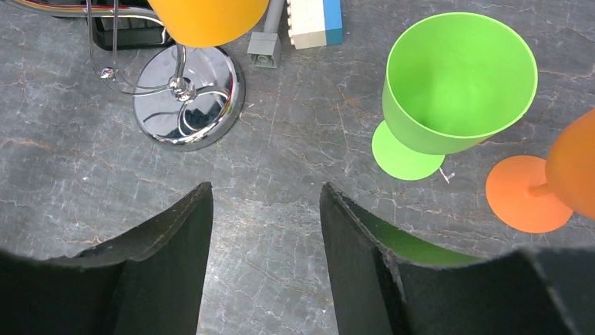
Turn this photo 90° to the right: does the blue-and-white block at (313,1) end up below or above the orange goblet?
Above.
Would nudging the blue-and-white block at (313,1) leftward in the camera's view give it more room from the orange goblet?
Yes.
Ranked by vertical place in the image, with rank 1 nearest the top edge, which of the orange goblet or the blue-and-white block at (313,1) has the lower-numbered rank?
The blue-and-white block.
